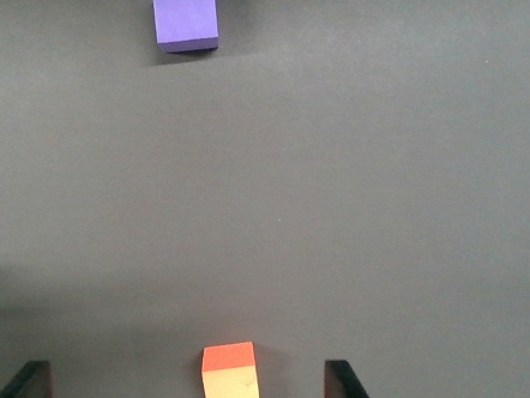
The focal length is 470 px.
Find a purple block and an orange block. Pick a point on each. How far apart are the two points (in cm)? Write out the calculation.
Purple block: at (184, 0), depth ≈ 46.5 cm
Orange block: at (228, 369), depth ≈ 52.7 cm
Offset in the image plane ≈ 39.5 cm
Depth offset = 52.7 - 46.5 = 6.2 cm
Straight-line distance = √(offset in the image plane² + depth offset²) = √(39.5² + 6.2²) = 40.0 cm
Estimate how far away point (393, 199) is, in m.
0.541
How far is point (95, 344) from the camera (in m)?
0.585
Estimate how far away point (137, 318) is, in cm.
57.7
